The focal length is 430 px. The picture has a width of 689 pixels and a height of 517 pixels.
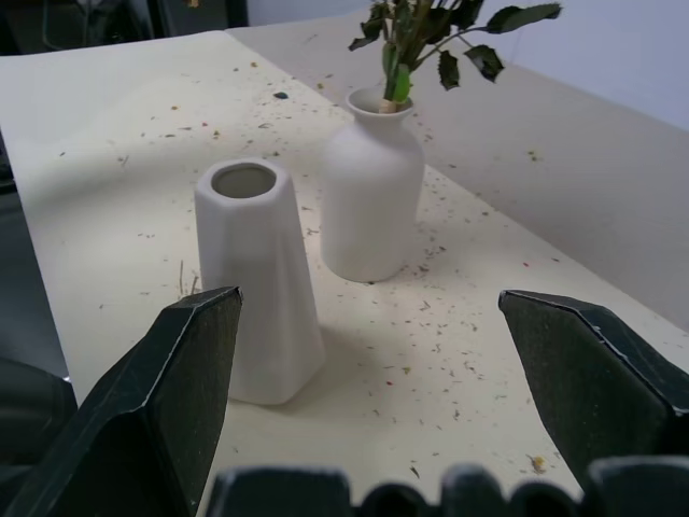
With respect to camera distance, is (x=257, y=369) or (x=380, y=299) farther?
(x=380, y=299)

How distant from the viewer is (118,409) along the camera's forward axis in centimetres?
5.6

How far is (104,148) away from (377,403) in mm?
425

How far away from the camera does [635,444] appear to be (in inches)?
2.46

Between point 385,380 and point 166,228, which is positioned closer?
point 385,380

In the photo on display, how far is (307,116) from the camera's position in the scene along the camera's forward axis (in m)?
0.580

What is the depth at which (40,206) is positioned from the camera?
1.313 feet

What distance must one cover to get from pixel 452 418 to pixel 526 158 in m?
0.385

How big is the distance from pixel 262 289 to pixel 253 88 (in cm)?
51.6

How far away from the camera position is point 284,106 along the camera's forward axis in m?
0.602

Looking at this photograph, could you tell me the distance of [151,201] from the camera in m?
0.418

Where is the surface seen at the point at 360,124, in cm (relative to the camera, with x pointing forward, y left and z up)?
(28.7, -1.4, 9.0)

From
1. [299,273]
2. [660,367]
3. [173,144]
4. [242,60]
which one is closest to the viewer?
[660,367]

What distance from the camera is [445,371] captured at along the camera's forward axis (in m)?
0.298

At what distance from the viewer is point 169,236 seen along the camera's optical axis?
0.381 m

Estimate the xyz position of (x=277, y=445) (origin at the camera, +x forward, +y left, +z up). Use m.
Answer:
(0.250, 0.036, -0.111)

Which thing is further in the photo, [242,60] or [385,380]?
[242,60]

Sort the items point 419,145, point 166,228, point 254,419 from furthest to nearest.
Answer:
1. point 166,228
2. point 419,145
3. point 254,419

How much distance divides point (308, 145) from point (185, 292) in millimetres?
262

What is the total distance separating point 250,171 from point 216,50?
2.173ft

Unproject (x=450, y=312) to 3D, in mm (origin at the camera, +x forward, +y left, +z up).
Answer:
(338, -89, -44)

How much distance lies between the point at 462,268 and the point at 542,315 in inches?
11.68

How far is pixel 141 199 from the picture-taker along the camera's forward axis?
16.47 inches
